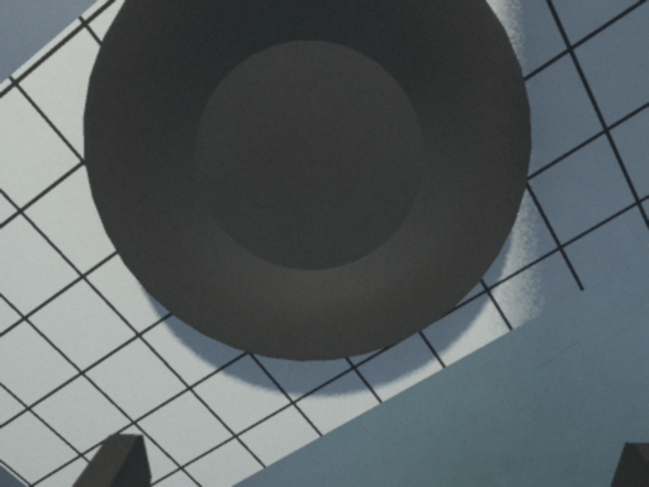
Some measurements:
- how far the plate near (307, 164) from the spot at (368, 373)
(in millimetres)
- 111 mm
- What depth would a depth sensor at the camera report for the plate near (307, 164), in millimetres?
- 183 mm
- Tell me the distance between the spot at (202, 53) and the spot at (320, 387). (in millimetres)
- 163 mm
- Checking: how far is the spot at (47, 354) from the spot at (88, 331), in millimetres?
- 25 mm
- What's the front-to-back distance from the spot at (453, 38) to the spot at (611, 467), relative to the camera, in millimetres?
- 90 mm
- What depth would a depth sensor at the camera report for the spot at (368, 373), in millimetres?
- 224 mm
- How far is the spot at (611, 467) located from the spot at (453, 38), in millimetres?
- 248 mm
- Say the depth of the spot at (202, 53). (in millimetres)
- 164 mm
